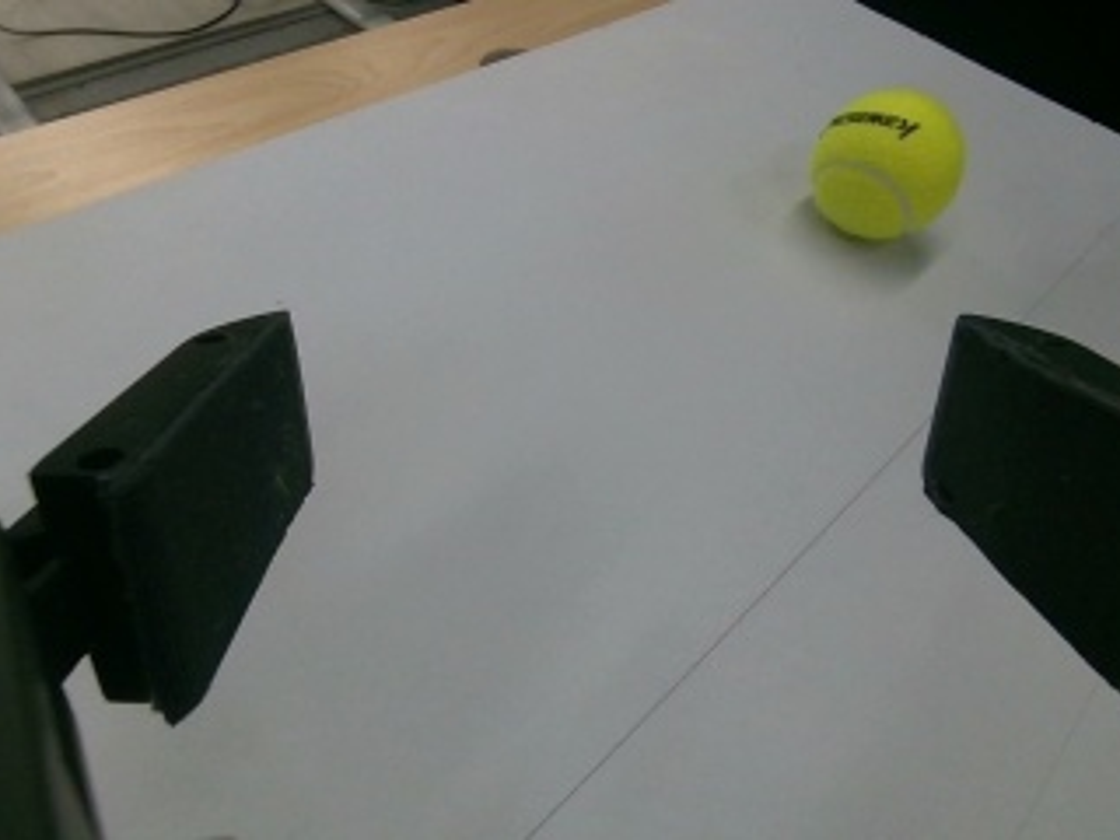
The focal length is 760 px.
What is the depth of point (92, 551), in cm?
6.6
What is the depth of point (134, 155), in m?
0.375
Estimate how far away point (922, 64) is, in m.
0.502
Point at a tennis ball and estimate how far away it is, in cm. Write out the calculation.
Position in the image: (894, 148)
Edge pixels: (837, 114), (936, 213)
Apparent size = √((936 - 837)² + (213 - 114)²) = 140 px
True size ≈ 6.2 cm
Distance = focal length · true size / apparent size = 760 · 6.2 / 140 = 33.7 cm
